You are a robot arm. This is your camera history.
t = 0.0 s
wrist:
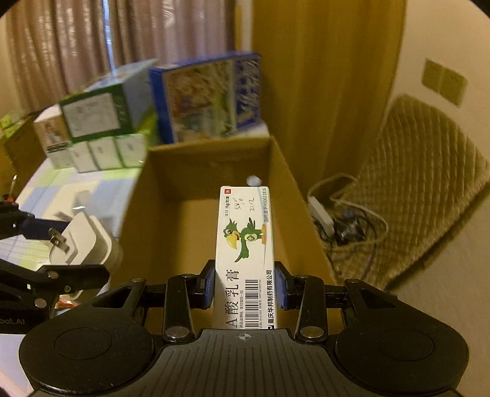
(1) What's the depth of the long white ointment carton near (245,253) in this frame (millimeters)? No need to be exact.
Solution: approximately 138 mm
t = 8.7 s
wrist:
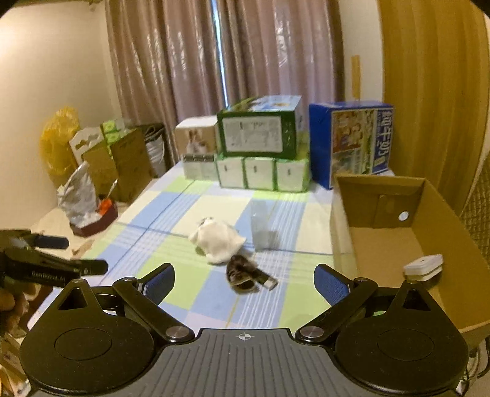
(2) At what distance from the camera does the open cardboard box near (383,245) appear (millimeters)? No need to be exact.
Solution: approximately 417 mm
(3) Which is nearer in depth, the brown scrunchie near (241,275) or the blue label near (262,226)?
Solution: the brown scrunchie
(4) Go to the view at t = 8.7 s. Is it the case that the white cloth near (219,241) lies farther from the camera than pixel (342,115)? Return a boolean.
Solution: false
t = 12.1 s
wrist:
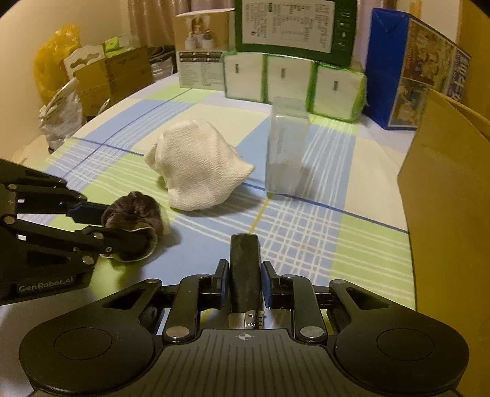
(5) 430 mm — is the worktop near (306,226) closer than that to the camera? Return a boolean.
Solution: true
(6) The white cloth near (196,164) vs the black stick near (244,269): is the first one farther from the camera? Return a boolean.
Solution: true
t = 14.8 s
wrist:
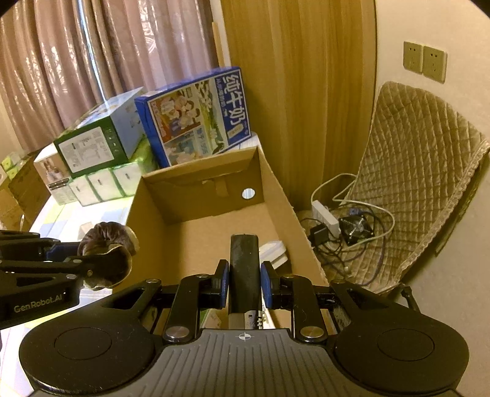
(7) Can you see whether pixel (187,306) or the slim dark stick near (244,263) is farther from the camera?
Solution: the slim dark stick near (244,263)
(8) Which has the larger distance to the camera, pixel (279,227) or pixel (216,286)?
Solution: pixel (279,227)
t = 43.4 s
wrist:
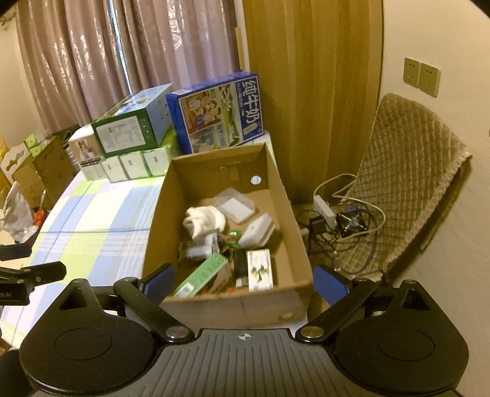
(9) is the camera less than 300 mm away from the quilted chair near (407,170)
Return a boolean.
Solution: false
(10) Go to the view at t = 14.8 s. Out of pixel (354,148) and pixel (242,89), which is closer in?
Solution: pixel (242,89)
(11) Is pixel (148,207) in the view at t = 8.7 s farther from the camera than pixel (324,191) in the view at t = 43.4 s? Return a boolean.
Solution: false
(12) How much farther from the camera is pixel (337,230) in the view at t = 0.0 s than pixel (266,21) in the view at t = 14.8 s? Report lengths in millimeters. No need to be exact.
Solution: 295 mm
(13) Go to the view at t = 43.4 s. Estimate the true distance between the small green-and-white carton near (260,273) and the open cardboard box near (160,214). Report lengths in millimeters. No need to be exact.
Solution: approximately 200 mm
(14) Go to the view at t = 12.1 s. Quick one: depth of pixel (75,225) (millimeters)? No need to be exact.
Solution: approximately 204 mm
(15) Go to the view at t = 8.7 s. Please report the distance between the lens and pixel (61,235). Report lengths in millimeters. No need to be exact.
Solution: approximately 1053 mm
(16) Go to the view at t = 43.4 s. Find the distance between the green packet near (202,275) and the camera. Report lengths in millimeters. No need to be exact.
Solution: approximately 351 mm
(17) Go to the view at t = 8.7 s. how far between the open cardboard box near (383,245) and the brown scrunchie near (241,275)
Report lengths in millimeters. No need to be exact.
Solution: approximately 301 mm
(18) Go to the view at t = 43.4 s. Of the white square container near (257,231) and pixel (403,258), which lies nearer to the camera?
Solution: the white square container near (257,231)
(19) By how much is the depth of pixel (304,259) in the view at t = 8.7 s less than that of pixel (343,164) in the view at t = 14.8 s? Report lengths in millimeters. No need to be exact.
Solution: 446 mm
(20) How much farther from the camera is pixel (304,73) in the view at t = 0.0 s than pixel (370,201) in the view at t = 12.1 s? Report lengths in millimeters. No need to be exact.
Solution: 372 mm
